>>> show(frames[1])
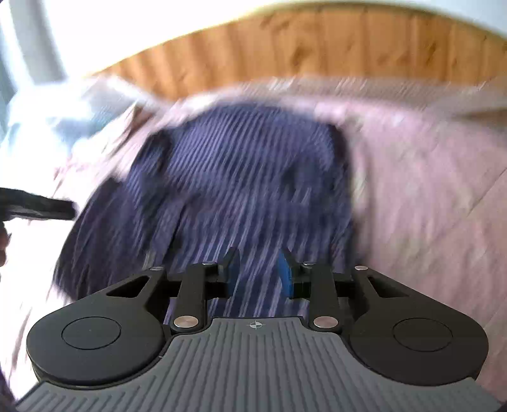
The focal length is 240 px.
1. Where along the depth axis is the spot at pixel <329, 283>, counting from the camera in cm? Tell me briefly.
About 8.2 centimeters.
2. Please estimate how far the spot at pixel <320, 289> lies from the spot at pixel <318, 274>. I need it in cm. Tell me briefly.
1.2 centimeters
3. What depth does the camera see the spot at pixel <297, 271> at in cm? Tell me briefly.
Approximately 9.7 centimeters.
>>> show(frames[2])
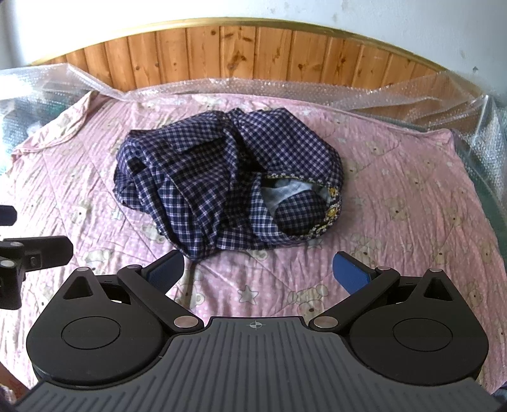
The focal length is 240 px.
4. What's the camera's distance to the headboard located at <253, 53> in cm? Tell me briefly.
Depth: 50.5 centimeters.
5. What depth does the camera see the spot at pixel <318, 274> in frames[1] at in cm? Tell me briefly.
Approximately 8.9 centimeters.
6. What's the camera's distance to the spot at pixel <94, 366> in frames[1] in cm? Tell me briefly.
I'd say 3.8 centimeters.
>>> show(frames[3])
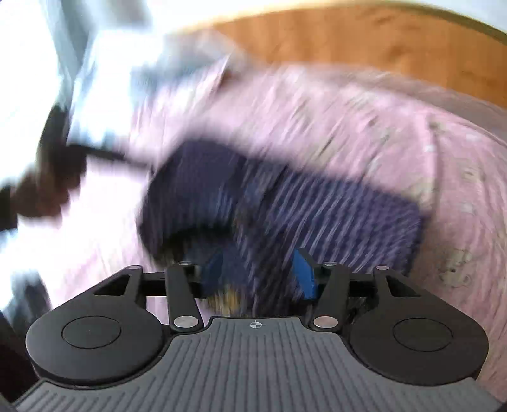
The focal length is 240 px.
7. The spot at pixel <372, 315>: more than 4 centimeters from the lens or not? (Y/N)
Y
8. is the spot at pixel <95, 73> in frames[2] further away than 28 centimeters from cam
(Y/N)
Y
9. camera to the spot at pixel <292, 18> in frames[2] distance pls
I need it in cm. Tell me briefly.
41.7 centimeters.
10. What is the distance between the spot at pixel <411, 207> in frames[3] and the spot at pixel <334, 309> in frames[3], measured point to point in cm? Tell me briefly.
24.1 centimeters or so.
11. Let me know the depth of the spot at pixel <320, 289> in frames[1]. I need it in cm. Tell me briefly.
Depth: 7.8 centimeters.
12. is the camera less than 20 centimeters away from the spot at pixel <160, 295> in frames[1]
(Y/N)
Y
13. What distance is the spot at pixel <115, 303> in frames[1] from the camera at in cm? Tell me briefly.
It's about 6.2 centimeters away.
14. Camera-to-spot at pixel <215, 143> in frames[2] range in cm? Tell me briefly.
Close to 37.3 centimeters.
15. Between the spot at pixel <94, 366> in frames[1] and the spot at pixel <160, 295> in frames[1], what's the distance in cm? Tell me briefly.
Best guess: 4.2 centimeters.
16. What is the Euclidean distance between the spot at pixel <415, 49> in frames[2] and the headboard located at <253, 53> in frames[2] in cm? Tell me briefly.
Looks like 43.8 centimeters.
